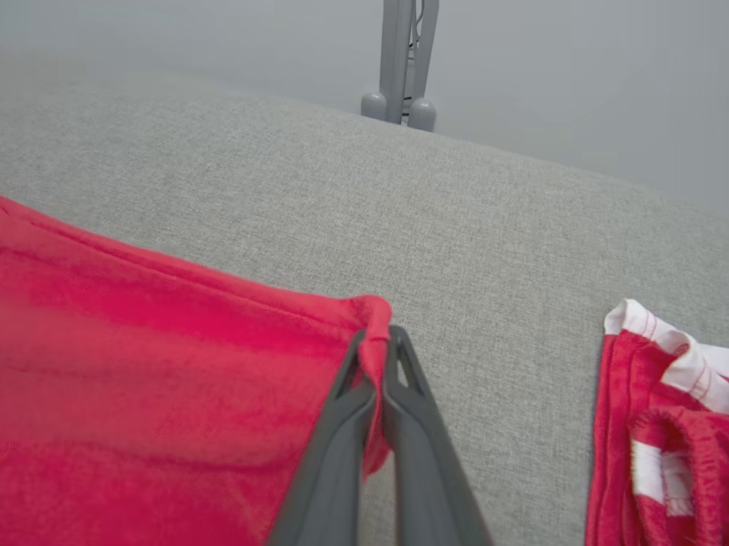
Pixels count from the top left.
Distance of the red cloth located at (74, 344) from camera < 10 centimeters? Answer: no
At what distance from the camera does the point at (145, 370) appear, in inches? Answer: approx. 6.0 inches
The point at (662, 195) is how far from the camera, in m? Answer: approx. 0.297 meters
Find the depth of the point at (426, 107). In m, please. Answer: approx. 0.579 meters
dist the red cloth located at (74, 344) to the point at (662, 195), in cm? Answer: approx. 39.4 centimeters
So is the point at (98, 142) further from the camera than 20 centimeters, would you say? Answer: yes
